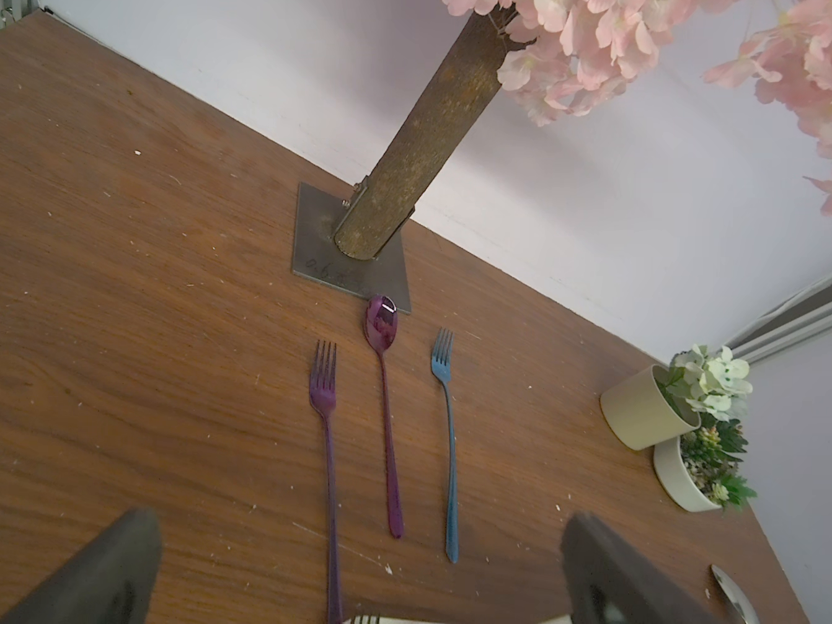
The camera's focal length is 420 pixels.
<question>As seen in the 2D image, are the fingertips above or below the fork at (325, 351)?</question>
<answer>below</answer>
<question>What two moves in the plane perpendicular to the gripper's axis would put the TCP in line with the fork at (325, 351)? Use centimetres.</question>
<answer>left by 3.1 / down by 15.1</answer>
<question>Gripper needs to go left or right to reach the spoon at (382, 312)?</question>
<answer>right</answer>
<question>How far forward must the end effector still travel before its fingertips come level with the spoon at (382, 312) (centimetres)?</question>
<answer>32.7</answer>
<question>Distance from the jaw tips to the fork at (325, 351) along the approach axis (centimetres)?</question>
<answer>27.4</answer>
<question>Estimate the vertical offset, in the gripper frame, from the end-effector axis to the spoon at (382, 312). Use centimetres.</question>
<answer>down by 14.1</answer>
